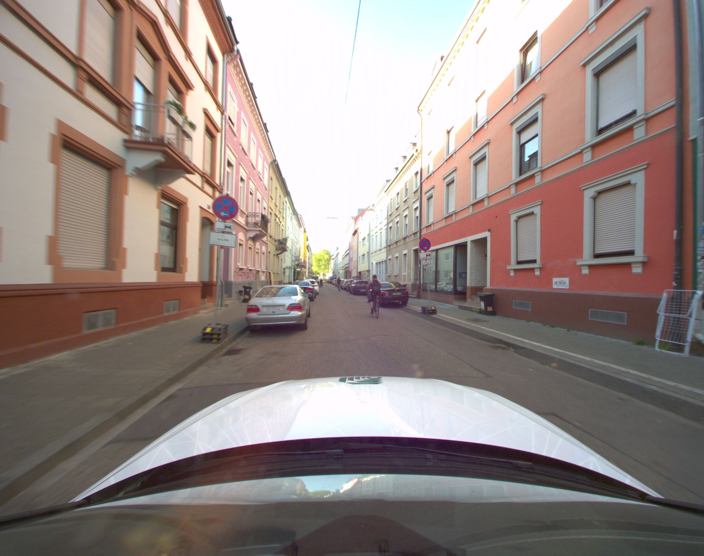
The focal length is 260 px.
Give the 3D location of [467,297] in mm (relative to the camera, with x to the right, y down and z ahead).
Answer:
(5547, 1046, 13286)

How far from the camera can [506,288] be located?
10.4m

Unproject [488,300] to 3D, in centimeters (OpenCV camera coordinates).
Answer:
(545, 96, 1090)

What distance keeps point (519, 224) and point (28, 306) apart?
42.6 ft

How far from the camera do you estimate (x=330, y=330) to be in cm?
787

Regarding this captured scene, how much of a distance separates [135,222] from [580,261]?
11.8 meters

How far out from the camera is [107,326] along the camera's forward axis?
5.61 meters

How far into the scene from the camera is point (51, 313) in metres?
4.44

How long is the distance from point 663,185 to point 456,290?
9575mm

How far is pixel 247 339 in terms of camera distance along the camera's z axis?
22.7 feet

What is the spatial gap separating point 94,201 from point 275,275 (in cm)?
2225

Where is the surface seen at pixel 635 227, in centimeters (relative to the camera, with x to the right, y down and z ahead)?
(662, -114, 625)

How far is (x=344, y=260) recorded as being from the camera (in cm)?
7967

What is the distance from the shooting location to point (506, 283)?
34.8 ft

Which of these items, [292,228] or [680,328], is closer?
[680,328]

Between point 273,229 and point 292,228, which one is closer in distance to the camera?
point 273,229

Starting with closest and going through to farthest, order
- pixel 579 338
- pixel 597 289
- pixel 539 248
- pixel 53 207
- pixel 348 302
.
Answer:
1. pixel 53 207
2. pixel 579 338
3. pixel 597 289
4. pixel 539 248
5. pixel 348 302

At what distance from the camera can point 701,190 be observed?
5.17 m

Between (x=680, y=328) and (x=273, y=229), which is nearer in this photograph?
(x=680, y=328)

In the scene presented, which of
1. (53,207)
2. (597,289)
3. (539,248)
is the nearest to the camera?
(53,207)

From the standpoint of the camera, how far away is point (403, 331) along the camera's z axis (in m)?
8.07

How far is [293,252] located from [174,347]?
133ft

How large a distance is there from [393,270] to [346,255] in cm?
4657
